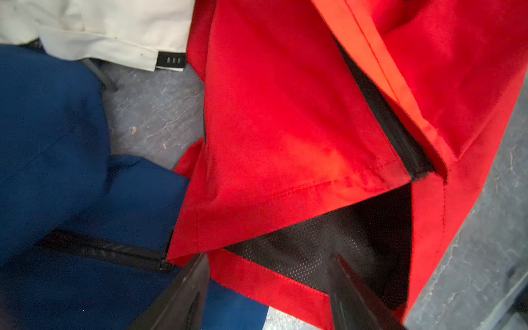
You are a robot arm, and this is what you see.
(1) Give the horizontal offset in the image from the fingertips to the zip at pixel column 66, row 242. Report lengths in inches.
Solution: Left by 6.3 inches
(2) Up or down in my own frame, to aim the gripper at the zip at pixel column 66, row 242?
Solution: Down
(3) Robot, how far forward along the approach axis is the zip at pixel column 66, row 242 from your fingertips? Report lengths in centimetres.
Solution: Around 4.2 centimetres
